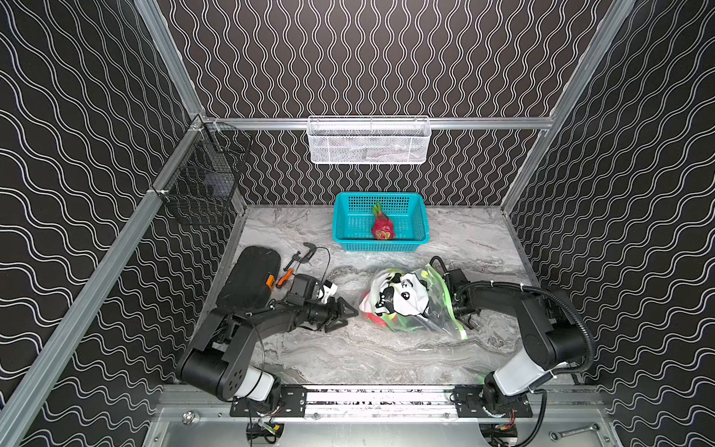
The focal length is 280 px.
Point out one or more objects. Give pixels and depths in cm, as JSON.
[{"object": "silver wrench", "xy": [554, 435], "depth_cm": 71.0}, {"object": "black wire mesh basket", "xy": [207, 166], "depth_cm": 102.5}, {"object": "aluminium base rail", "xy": [321, 403], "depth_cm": 77.2}, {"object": "white wire mesh basket", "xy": [366, 141], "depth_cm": 105.3}]
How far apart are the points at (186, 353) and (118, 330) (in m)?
0.325
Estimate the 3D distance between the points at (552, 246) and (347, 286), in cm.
73.0
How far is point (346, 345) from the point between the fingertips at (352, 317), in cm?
8.6
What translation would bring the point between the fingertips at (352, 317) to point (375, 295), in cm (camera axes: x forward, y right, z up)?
-2.4, 7.0, 7.6
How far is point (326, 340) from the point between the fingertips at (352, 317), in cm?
11.2
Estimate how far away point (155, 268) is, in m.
0.748
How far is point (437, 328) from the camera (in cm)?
77.0
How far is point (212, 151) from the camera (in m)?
0.986
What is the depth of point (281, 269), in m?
1.030
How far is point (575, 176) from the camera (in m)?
0.861
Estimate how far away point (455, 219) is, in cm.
119.5
